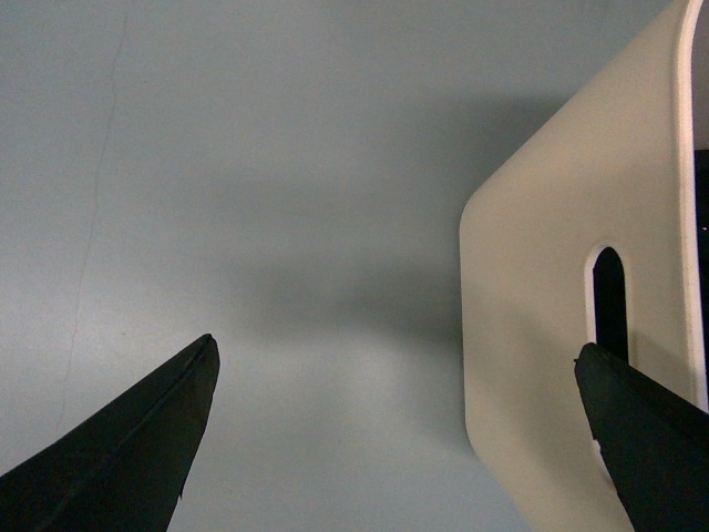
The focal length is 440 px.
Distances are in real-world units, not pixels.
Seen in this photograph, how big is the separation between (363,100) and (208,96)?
0.376 ft

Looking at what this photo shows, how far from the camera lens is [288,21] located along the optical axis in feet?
1.098

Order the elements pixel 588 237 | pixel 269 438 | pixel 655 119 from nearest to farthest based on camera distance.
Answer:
pixel 655 119
pixel 588 237
pixel 269 438

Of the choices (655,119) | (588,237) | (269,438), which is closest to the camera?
(655,119)

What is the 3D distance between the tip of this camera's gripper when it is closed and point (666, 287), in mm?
78

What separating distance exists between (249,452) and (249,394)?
0.040 meters

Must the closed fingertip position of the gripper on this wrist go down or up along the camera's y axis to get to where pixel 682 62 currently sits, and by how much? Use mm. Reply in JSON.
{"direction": "up", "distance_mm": 76}

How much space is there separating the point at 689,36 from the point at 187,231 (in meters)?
0.288

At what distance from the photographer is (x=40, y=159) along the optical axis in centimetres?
30.9

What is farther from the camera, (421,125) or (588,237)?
(421,125)

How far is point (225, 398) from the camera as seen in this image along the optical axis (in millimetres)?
304

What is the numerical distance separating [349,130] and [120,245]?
0.603ft

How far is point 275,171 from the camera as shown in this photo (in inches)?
12.70

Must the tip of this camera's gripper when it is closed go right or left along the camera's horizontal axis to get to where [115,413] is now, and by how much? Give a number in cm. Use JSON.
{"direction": "left", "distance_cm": 4.9}

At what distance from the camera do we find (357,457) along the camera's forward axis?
1.012 feet

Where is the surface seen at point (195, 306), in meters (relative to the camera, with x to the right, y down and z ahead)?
(-0.111, 0.024, 0.308)

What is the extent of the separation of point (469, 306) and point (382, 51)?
0.204 metres

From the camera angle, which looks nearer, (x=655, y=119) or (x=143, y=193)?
(x=655, y=119)

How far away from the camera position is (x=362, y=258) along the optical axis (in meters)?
0.321

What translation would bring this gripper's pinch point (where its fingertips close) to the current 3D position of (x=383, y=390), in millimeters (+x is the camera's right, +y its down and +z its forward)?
(12, 62, 212)

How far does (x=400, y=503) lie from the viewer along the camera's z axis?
30.9cm

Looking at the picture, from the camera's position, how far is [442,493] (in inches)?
12.26

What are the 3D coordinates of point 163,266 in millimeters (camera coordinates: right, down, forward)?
(-134, -4, 309)

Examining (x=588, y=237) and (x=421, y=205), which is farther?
(x=421, y=205)

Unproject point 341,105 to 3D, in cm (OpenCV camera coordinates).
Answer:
(-0.9, -12.5, 33.1)

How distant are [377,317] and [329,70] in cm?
18.9

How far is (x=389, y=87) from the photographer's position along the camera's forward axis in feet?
1.100
